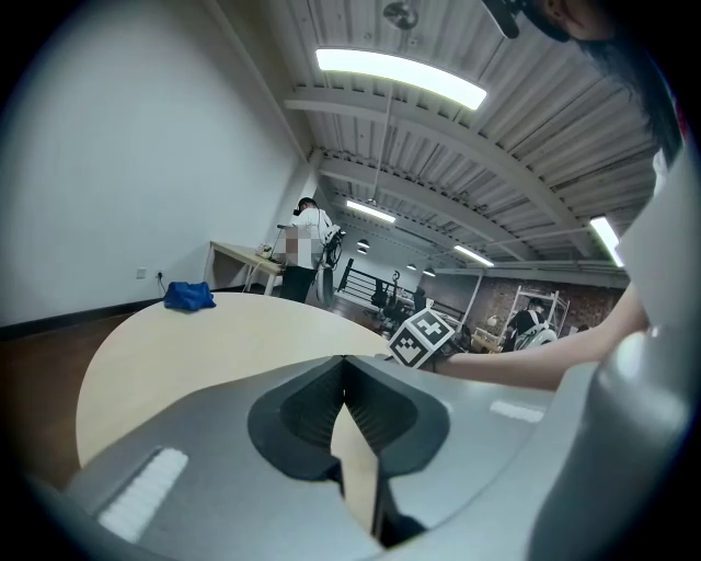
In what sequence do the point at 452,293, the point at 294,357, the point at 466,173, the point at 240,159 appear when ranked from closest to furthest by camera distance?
the point at 294,357
the point at 240,159
the point at 466,173
the point at 452,293

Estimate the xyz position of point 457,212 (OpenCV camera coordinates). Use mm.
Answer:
(2036, -1247, 2601)

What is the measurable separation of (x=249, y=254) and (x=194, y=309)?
1459 mm

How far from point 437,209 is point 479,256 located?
1656 millimetres

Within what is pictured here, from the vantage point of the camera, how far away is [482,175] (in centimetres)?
170.4

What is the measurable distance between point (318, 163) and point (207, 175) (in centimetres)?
213.7

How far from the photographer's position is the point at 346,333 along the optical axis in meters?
0.70

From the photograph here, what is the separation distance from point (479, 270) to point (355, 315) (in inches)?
152.66

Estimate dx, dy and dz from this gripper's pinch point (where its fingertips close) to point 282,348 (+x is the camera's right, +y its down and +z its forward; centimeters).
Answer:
(-18.8, 14.0, 31.0)

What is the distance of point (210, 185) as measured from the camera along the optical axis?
1234 millimetres

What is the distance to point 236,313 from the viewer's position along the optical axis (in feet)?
1.58

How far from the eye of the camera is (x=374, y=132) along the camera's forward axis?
1844 mm

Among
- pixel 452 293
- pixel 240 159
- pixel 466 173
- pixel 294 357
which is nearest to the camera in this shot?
pixel 294 357

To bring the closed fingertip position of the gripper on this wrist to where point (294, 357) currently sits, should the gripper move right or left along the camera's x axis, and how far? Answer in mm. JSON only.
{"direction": "left", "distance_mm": 149}

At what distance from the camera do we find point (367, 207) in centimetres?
336.4

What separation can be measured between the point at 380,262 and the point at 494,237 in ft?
9.96

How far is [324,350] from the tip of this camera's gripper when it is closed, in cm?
43.6

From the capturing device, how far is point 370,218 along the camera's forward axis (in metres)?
4.63

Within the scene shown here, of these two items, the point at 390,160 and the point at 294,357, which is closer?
the point at 294,357

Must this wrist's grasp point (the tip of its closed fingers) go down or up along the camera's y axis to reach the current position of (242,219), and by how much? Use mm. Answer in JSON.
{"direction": "up", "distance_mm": 834}

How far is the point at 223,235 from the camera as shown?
5.501 feet

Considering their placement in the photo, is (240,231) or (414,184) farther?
(414,184)

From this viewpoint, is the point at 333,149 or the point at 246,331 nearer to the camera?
the point at 246,331

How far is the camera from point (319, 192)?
369.7 cm

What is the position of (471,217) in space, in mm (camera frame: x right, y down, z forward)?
(2339, -1166, 2572)

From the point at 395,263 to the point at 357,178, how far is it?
2.80m

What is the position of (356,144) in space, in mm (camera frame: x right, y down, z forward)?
(151, -2190, 2229)
